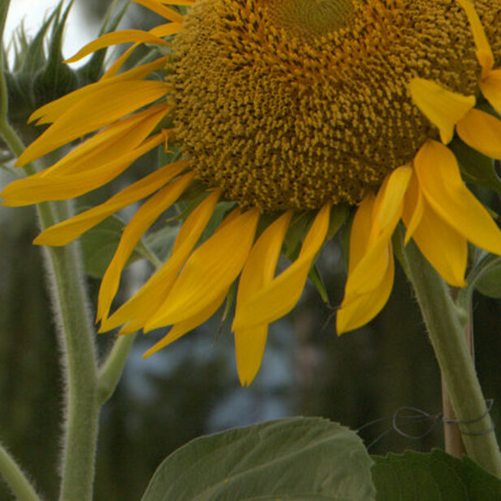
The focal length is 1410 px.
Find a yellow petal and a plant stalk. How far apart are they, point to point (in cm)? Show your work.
Yellow petal: pixel (75, 178), depth ≈ 72.9 cm
Plant stalk: pixel (455, 363), depth ≈ 72.1 cm
Offset in the image plane ≈ 21.6 cm
Depth offset = 72.9 − 72.1 = 0.8 cm
Distance = √(offset in the image plane² + depth offset²) = √(21.6² + 0.8²) = 21.6 cm
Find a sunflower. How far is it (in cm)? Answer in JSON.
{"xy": [342, 69], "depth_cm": 71.3}
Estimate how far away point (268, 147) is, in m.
0.718
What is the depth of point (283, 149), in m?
0.715
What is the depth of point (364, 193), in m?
0.702
